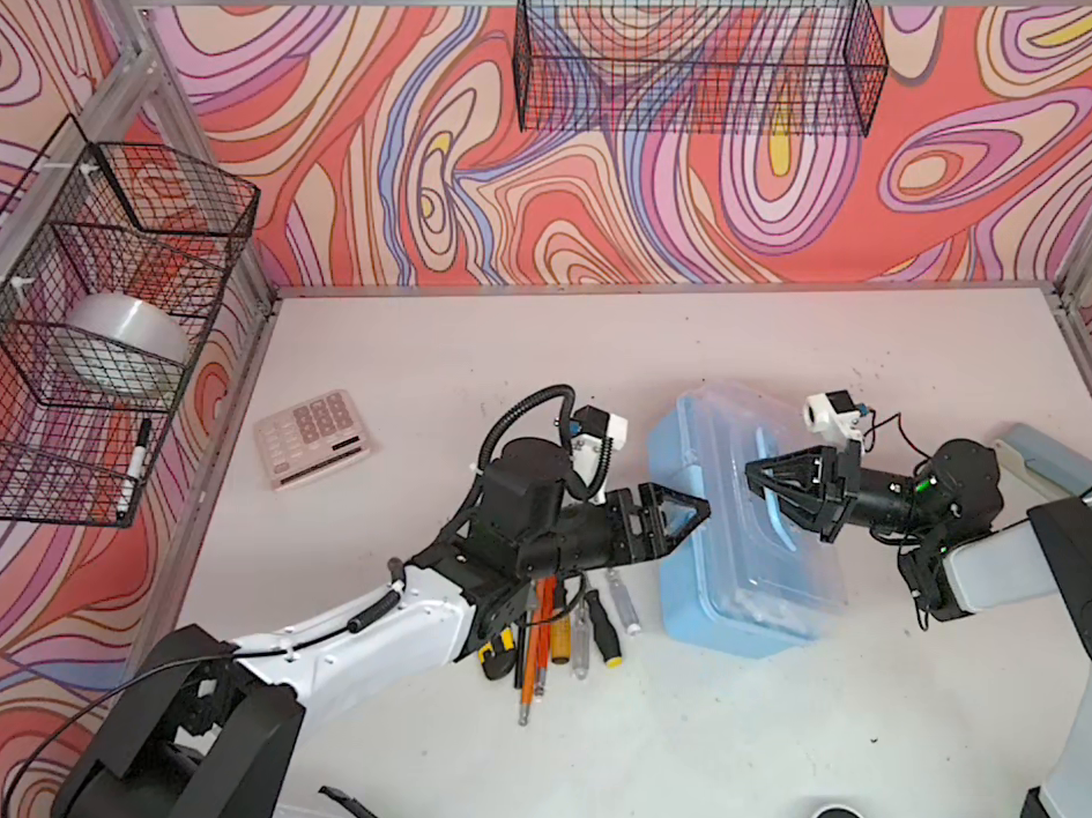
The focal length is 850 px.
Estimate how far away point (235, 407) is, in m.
1.16
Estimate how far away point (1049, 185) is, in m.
1.16
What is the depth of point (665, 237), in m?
1.22
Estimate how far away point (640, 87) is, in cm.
104.9
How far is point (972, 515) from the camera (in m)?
0.72
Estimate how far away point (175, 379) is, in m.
0.74
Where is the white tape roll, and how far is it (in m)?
(132, 351), 0.713 m
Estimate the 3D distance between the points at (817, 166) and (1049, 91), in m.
0.29
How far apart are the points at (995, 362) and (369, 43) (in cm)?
90.4
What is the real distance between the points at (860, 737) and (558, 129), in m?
0.79
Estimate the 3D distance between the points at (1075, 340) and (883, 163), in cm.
39.6
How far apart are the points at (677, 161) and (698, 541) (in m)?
0.53
